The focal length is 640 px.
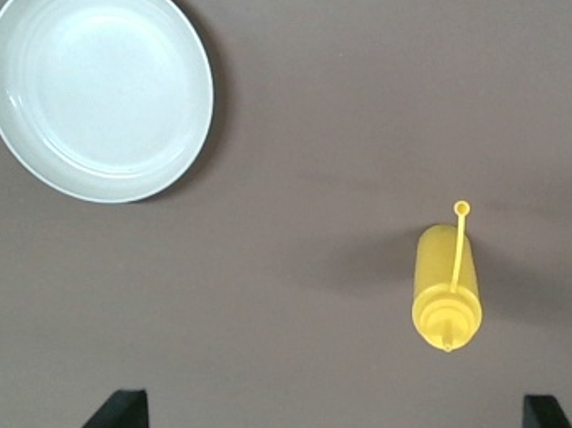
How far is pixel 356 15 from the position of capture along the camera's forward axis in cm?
52.0

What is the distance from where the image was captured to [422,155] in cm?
54.2

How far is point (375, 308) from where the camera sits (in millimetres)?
593

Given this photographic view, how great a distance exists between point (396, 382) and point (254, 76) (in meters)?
0.315

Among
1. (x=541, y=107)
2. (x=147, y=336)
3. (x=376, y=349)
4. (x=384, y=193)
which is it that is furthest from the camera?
(x=147, y=336)

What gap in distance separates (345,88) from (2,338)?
425 mm

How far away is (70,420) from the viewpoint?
2.286ft

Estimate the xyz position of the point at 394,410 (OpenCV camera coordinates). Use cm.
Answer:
(10.7, 19.0, 61.9)

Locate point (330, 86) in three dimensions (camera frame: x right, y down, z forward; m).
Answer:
(0.039, -0.110, 0.542)

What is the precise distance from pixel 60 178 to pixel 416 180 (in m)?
0.316

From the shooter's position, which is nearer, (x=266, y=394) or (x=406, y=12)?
(x=406, y=12)

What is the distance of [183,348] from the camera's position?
0.646 m

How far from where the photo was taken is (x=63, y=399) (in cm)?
69.1

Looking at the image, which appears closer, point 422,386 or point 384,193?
point 384,193

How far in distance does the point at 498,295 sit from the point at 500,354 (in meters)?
0.060

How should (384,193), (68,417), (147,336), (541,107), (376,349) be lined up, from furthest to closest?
(68,417) → (147,336) → (376,349) → (384,193) → (541,107)

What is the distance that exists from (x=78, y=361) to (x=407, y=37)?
0.449 m

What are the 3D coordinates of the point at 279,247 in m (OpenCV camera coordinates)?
(-0.004, 0.030, 0.595)

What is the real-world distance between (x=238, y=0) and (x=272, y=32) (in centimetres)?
3.8

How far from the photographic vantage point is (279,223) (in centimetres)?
58.8

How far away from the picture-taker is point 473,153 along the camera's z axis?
531 mm

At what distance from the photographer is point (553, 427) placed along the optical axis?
0.411 feet

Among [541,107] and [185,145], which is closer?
[541,107]
